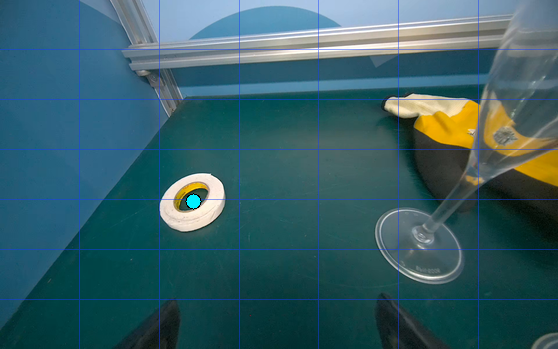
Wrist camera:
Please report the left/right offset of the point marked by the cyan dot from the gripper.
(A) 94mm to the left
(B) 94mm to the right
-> (A) 94mm to the left
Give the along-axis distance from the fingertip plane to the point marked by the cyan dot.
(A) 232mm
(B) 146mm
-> (B) 146mm
